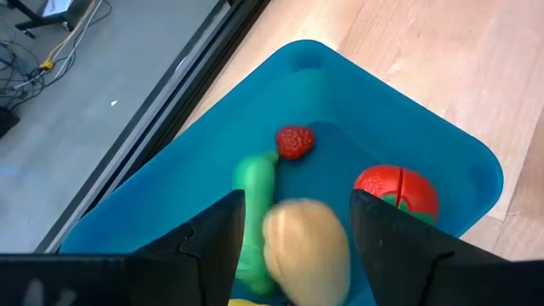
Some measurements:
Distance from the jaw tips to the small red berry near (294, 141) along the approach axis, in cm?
8.0 cm

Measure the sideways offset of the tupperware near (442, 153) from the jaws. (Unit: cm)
right: 6.1 cm

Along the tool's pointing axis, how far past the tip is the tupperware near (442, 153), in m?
0.012 m

